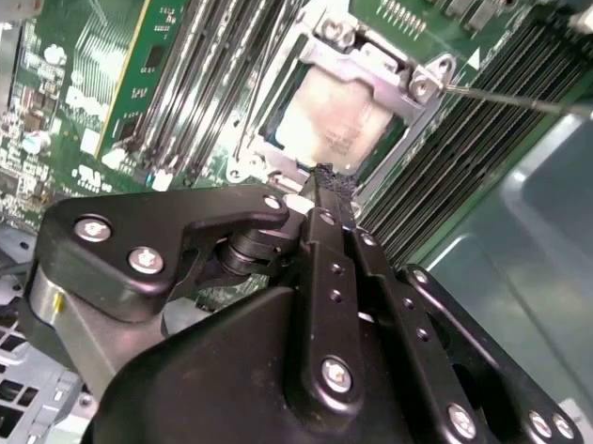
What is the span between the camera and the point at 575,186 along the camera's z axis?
15.7cm

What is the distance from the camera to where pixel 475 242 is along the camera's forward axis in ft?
0.627

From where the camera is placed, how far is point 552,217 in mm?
160

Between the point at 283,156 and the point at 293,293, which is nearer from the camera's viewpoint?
the point at 293,293

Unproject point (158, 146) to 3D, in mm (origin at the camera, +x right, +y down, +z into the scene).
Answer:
(-66, -36, 178)

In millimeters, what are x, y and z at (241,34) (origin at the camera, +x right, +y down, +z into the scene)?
(-23, -78, 153)

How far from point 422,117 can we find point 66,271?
6.17 inches

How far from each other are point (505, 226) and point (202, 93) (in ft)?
0.508

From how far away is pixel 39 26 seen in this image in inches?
6.05

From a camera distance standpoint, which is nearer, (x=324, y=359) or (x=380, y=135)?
(x=324, y=359)

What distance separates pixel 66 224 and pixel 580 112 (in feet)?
0.681

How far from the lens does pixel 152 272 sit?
6.9cm

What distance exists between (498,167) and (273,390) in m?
0.172

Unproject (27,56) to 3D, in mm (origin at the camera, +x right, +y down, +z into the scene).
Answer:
(-118, -72, 160)

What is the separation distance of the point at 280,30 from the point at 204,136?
0.059 metres

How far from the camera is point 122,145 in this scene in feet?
0.541

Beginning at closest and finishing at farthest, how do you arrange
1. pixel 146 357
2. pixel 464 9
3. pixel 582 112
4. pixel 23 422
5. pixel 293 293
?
pixel 146 357 → pixel 293 293 → pixel 464 9 → pixel 582 112 → pixel 23 422

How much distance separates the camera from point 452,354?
10.2cm

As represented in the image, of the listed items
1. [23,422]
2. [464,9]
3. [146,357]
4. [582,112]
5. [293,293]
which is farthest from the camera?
[23,422]

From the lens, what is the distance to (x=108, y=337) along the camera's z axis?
6.6 centimetres

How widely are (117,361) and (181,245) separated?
2.6cm

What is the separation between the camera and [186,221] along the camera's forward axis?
0.285 ft

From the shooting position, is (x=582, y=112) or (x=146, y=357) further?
(x=582, y=112)
